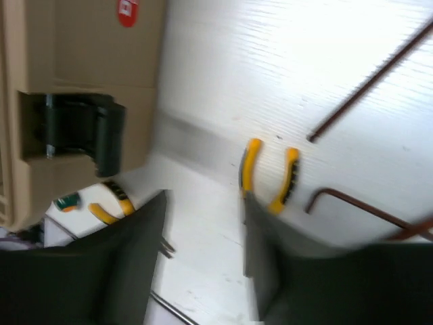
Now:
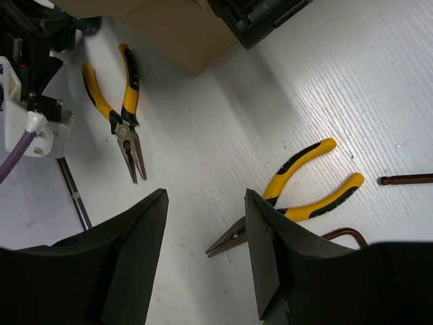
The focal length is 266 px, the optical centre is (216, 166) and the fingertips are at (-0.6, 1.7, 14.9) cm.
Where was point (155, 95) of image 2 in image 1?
[140, 192]
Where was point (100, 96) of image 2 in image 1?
[109, 216]
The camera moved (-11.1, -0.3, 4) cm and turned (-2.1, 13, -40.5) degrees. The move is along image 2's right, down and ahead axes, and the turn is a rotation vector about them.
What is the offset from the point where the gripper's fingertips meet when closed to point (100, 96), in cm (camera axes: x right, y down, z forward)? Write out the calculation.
In image 1: (109, 216)
Lens distortion: small
Corrected for the turn = (109, 216) rotated by (2.1, -13, 40.5) degrees = (31, 98)
Disparity in x = 31 - 100 = -69 px
Pixels from centre = 31 - 216 = -185 px
Depth = (focal length * move right - pixels from centre * move ahead) / disparity = (266 * (-11.1) - (-185) * 4) / (-69) = (-2952.6 - (-740)) / (-69) = -2212.6 / (-69) = 32.1 cm
Right of the camera ≈ -14.1 cm
Down from the camera ≈ -8.5 cm
Offset = (right, down, depth) - fingertips = (-14.1, -8.5, 32.1) - (-0.6, 1.7, 14.9) = (-13.5, -10.2, 17.2) cm
Between the fingers? no
